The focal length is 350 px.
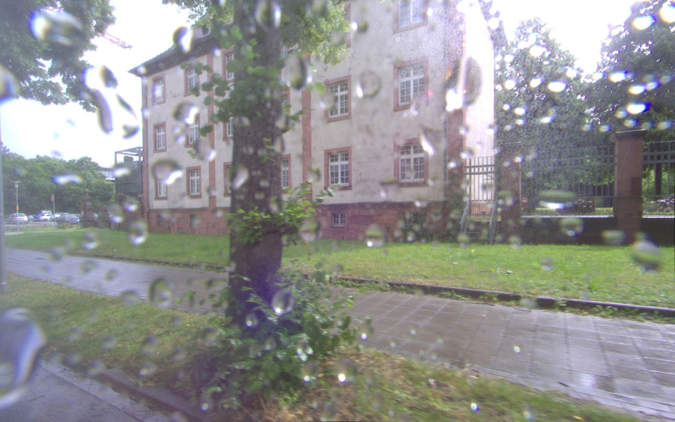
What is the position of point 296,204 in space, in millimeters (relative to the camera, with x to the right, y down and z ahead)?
(-387, -117, 3242)

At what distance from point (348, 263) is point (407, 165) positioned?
8378 mm

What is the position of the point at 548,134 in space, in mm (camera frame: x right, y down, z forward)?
(16479, -6238, 27017)

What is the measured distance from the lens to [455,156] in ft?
46.3

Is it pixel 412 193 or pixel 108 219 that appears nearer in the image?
pixel 412 193

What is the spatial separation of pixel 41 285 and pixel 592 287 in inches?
407

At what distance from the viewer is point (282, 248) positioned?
3.12 metres

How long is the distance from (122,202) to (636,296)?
31.1 meters

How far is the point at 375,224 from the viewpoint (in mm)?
16046

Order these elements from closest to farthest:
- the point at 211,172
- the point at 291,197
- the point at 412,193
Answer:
the point at 291,197, the point at 412,193, the point at 211,172

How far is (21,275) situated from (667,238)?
1803 cm

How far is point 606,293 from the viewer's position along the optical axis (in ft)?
16.5

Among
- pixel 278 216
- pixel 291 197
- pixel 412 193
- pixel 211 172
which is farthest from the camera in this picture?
pixel 211 172

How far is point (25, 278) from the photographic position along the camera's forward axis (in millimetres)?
7973

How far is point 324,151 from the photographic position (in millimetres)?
17517

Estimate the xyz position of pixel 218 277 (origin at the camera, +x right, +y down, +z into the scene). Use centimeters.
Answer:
(-271, 131, 787)

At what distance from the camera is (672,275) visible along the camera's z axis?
19.8ft

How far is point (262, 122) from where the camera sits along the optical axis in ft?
9.94

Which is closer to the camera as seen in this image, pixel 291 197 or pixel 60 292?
pixel 291 197

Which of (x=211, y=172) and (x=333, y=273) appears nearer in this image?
(x=333, y=273)

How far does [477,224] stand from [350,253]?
6.31 meters

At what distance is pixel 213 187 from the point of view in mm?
22017

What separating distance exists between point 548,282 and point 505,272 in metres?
1.10
